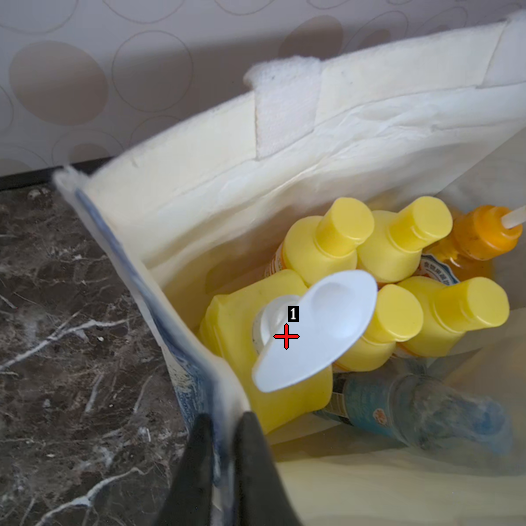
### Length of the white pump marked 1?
4.7 cm

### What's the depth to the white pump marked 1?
10.1 cm

